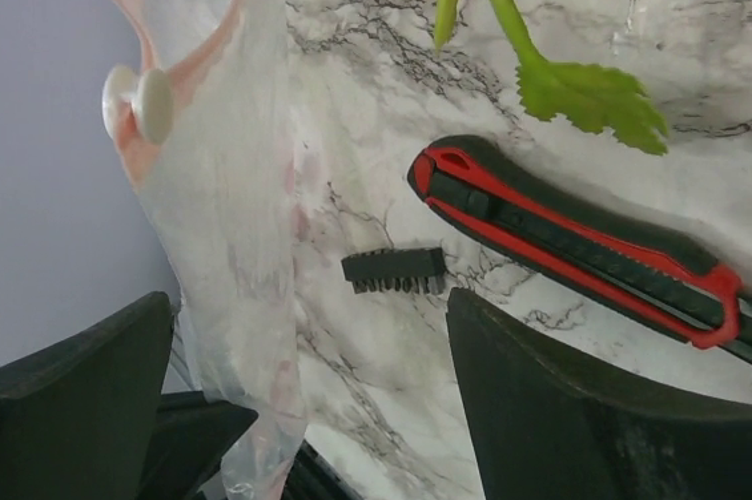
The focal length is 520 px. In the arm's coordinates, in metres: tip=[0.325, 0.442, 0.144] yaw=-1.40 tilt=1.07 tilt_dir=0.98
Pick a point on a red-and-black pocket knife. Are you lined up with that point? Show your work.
Red-and-black pocket knife: pixel (640, 269)
Spot straight below the gripper: (526, 244)
Offset right in the image ≈ 0.042 m
Offset up in the image ≈ -0.001 m
Image right, in the arm's axes = (cos(yaw), sin(yaw)) = (cos(-1.40), sin(-1.40)) = (0.170, -0.985)
Image up, in the arm's axes = (-sin(yaw), cos(yaw)) = (0.985, 0.170)
Move = offset right × image right + offset up × image up = 0.042 × (0.170, -0.985) + (-0.001) × (0.985, 0.170) = (0.006, -0.042) m
Goal = tip + move = (0.325, 0.442) + (0.006, -0.042) = (0.331, 0.400) m
Distance to move = √(0.006² + (-0.042)²) = 0.042 m
Lined up (within 0.02 m)? 0.042 ≥ 0.02, so no
